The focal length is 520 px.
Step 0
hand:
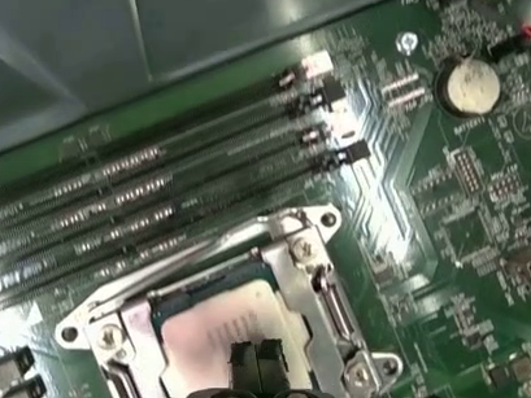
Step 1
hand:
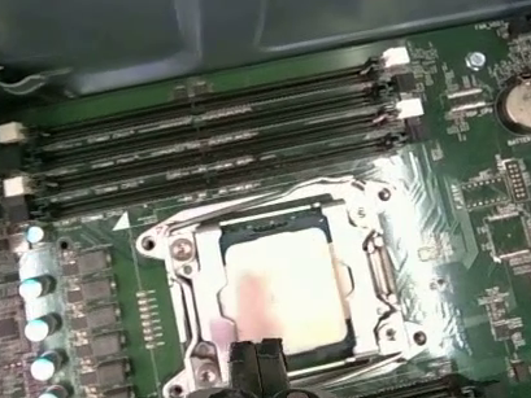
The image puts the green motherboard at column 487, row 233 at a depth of 21 cm.
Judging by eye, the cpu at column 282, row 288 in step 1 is 20 cm from the camera.
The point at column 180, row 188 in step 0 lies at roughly 17 cm from the camera.
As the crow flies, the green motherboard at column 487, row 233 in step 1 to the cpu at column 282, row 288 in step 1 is 9 cm.
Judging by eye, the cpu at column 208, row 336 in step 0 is 17 cm from the camera.
